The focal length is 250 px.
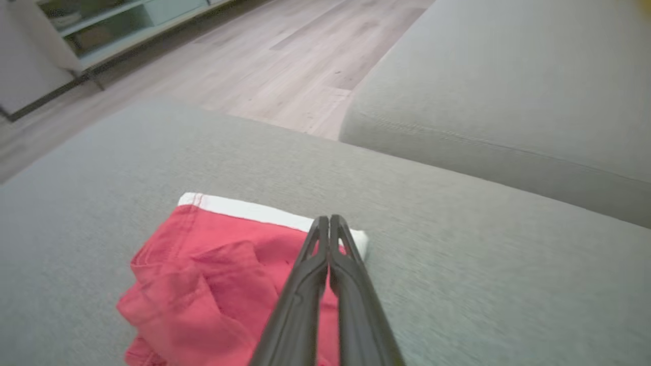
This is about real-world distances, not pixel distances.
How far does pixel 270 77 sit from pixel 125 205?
1425 mm

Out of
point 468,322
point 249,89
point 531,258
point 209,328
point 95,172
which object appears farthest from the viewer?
point 249,89

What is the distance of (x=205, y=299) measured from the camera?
0.467 ft

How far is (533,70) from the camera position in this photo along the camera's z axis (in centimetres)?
41.6

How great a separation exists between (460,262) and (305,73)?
1512mm

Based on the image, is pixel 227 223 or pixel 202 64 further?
pixel 202 64

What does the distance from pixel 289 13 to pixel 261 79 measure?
1.52 meters

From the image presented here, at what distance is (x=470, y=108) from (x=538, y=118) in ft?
0.30

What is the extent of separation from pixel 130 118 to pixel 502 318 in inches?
24.94

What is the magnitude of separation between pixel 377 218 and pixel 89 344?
27.1 centimetres

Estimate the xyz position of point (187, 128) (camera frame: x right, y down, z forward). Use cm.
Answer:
(-23.6, -12.8, 42.5)

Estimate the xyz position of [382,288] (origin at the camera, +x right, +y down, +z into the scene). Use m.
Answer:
(0.044, 0.066, 0.193)

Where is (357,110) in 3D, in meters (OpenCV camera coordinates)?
(0.061, -0.179, 0.481)

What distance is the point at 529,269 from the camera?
7.53 inches

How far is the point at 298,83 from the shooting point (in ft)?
4.53

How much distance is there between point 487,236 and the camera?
0.22 m

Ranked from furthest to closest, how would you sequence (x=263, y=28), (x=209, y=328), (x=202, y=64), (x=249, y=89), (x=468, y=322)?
1. (x=263, y=28)
2. (x=202, y=64)
3. (x=249, y=89)
4. (x=468, y=322)
5. (x=209, y=328)

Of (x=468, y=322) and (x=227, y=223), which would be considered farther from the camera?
(x=227, y=223)

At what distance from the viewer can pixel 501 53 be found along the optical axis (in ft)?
1.55

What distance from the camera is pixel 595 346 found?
0.15 meters

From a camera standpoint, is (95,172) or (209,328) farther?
(95,172)

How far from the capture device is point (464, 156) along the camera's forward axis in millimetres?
375

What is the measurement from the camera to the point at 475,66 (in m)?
0.46
